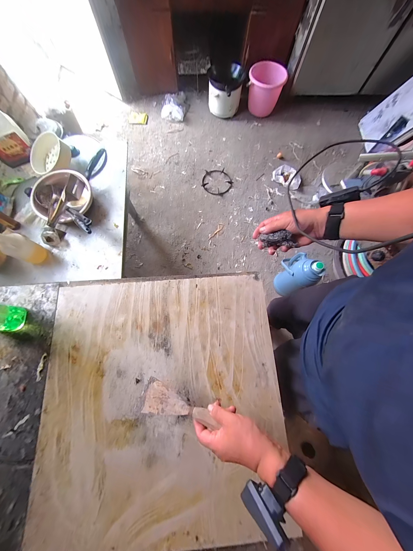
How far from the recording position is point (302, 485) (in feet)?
0.899

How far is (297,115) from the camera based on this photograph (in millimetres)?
1775

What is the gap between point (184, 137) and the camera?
5.098ft

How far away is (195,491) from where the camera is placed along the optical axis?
442mm

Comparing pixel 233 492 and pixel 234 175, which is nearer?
pixel 233 492

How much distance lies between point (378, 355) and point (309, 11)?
1977mm

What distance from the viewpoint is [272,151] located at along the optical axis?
5.088 ft

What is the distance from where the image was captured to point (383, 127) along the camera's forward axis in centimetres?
139.7

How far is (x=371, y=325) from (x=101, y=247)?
3.024ft

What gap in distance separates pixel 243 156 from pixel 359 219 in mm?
1433

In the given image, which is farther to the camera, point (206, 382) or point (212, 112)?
point (212, 112)

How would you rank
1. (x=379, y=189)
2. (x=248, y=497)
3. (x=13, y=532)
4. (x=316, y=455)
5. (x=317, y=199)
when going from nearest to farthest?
(x=248, y=497) < (x=13, y=532) < (x=316, y=455) < (x=379, y=189) < (x=317, y=199)

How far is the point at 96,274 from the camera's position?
2.673 ft

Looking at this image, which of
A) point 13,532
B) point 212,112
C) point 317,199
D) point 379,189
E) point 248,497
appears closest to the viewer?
point 248,497

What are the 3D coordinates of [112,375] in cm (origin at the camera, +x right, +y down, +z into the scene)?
(-24.4, 25.7, 49.9)

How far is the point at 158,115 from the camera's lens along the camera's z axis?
5.234 ft

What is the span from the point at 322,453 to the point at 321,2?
2.256 m

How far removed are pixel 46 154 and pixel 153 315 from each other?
944mm

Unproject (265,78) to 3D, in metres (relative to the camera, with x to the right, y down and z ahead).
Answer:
(0.409, -1.368, 1.344)

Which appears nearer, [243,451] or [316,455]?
[243,451]

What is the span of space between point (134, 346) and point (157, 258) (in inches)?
32.95

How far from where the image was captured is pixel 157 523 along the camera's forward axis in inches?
16.57

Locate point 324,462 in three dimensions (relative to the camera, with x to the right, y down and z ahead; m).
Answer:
(0.445, 0.706, 0.728)
